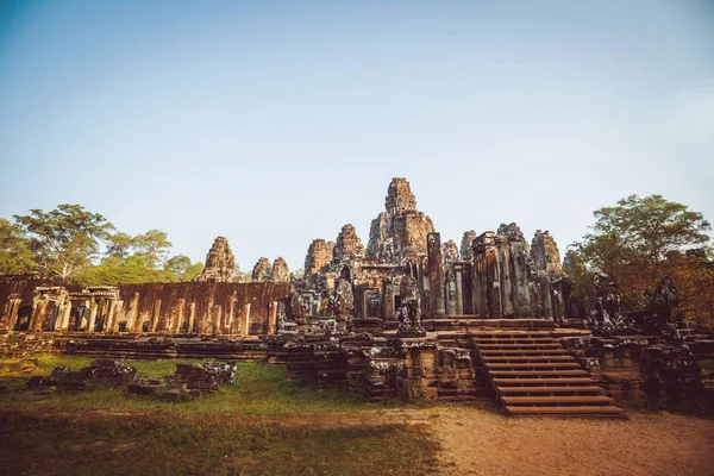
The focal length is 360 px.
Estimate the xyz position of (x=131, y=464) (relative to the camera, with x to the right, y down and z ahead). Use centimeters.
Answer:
(-264, 266, 427)

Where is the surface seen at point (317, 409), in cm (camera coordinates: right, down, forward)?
(-72, 310, 658)

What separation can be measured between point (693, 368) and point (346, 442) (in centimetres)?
698

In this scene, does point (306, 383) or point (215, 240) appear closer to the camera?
point (306, 383)

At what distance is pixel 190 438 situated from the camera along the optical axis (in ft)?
16.3

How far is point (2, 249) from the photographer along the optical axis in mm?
32531

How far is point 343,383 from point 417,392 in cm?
249

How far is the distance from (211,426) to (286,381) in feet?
14.5

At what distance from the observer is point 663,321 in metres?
8.36

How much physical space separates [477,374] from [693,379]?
410 cm

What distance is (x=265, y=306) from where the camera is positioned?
22.8 meters

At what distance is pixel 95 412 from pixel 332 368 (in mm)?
4875

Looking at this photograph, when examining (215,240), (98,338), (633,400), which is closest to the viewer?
(633,400)

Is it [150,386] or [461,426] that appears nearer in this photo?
[461,426]

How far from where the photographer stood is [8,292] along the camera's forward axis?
24281 millimetres

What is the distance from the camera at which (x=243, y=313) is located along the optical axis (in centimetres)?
2219

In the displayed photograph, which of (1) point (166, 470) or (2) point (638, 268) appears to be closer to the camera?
(1) point (166, 470)

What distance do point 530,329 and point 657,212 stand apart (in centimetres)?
1663

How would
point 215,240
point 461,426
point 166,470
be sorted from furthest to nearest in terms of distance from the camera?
point 215,240
point 461,426
point 166,470

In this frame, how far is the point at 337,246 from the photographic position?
128ft

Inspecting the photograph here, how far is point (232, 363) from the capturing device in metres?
9.60

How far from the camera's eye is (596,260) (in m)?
20.2

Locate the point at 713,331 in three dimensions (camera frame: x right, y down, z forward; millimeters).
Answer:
(12625, 3309, 12914)
